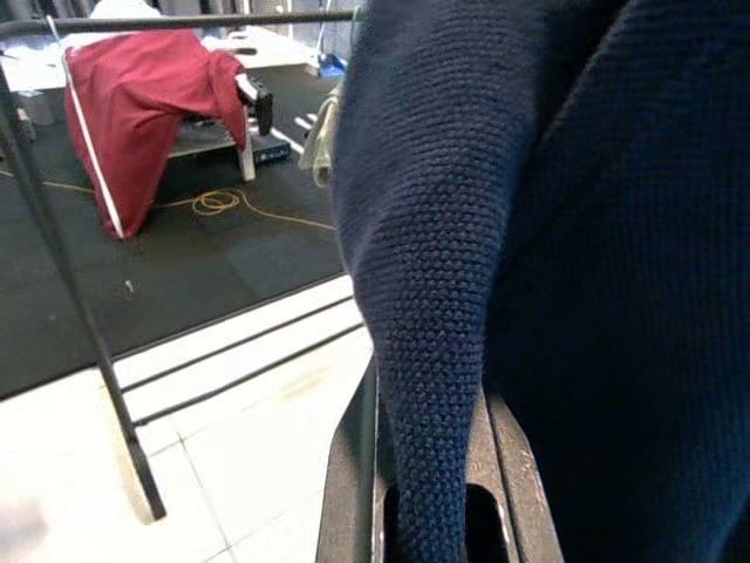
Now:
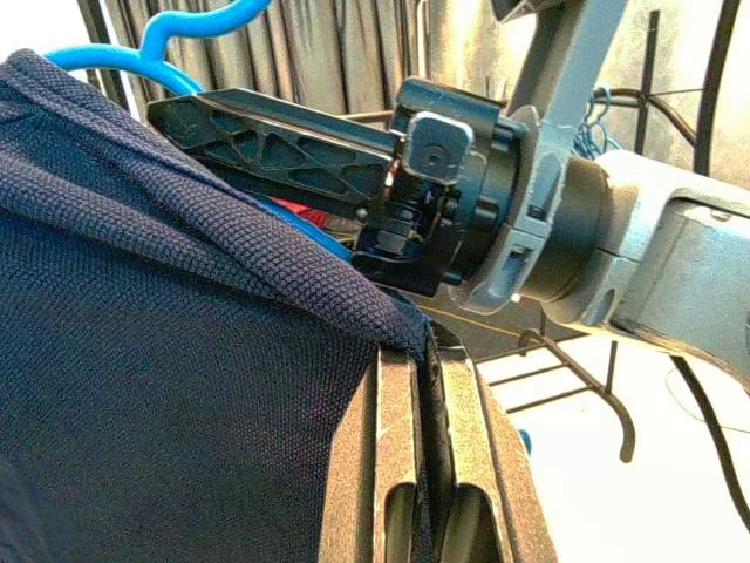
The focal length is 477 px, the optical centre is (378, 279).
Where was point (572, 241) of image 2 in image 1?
out of view
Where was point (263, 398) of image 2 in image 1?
out of view
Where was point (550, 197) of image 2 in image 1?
out of view
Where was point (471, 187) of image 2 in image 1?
out of view
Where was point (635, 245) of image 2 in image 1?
out of view
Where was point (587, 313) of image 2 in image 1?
out of view
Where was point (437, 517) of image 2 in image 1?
on the gripper
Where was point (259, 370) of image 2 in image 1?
out of view
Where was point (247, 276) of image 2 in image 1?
out of view
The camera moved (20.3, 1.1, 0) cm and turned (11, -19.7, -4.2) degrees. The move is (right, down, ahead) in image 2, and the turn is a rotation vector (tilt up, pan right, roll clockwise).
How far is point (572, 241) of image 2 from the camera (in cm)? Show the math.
Match in image 1: out of view, so can't triangulate
Estimated depth ~ 13.4 cm
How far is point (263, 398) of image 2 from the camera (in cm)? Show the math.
Match in image 1: out of view, so can't triangulate
Estimated depth ~ 10.6 cm
